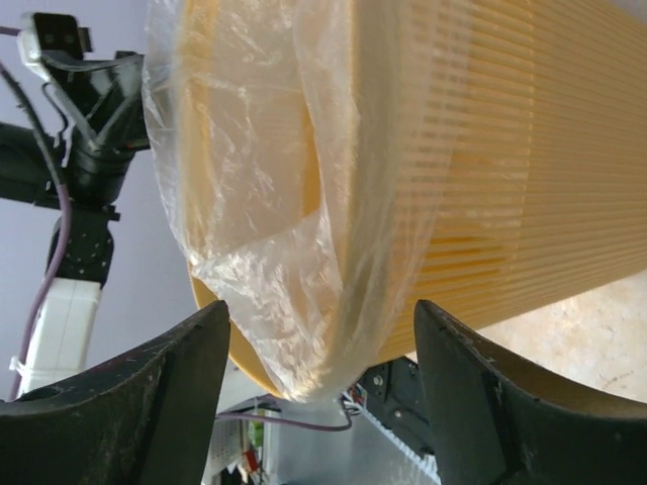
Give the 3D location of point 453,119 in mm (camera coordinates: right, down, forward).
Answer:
(50, -47, 166)

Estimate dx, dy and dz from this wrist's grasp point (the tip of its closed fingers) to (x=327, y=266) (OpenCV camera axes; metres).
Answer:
(0.002, -0.013, 0.004)

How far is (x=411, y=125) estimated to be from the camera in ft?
0.49

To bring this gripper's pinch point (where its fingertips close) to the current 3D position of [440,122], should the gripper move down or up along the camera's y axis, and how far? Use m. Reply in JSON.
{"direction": "up", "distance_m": 0.066}

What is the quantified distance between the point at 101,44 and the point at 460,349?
0.80 metres

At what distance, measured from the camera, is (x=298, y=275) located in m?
0.17

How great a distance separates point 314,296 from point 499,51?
12.7cm

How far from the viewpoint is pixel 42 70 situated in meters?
0.38

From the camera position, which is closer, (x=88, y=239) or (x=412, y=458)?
(x=88, y=239)

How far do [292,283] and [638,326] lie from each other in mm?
311

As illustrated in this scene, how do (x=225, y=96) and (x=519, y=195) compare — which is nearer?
(x=519, y=195)

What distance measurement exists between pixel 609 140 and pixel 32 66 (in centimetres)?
44.7

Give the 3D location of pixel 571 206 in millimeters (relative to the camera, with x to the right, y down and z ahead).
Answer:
(133, -19, 229)

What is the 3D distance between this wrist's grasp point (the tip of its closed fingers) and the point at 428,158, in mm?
66

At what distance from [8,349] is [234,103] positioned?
69.4 centimetres

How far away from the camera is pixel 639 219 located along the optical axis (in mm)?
275

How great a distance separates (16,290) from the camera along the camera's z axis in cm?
72.1

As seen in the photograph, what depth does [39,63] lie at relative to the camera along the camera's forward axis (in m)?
0.37

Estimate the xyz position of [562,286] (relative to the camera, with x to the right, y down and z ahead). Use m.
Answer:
(0.142, 0.026, 0.254)

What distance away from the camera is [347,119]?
137mm

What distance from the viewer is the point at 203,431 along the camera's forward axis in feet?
0.38

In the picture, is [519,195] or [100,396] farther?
[519,195]

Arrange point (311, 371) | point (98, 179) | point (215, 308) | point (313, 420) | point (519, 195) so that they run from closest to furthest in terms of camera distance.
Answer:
1. point (215, 308)
2. point (311, 371)
3. point (519, 195)
4. point (98, 179)
5. point (313, 420)

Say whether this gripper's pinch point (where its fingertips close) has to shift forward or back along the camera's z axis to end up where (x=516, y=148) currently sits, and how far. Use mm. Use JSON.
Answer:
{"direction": "forward", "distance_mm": 46}

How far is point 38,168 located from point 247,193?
248 mm

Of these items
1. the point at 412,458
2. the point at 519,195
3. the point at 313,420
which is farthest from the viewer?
the point at 313,420

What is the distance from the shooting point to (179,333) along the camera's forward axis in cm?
10.8
